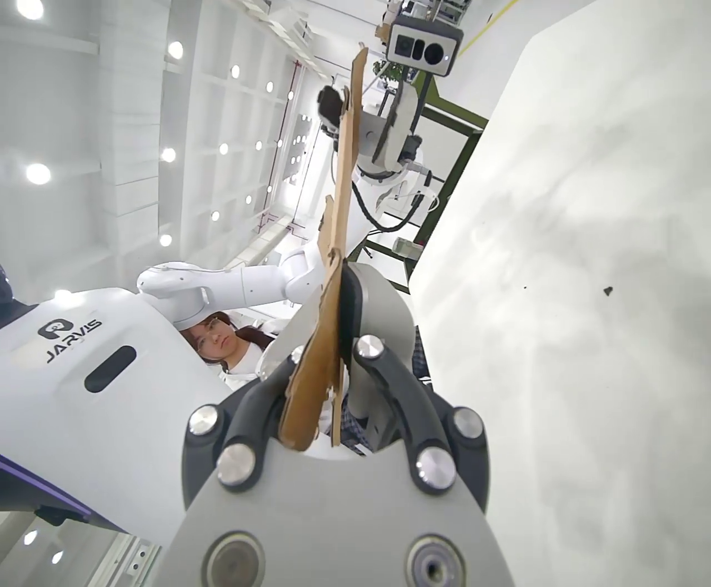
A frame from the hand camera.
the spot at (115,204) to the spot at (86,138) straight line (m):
0.85
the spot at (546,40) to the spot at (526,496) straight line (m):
0.66
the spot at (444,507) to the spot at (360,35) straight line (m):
5.61
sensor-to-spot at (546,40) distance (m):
0.41
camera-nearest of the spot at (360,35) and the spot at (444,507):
spot at (444,507)
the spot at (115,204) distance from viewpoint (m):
3.45
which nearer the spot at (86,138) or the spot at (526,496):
spot at (526,496)
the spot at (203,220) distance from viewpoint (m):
4.99
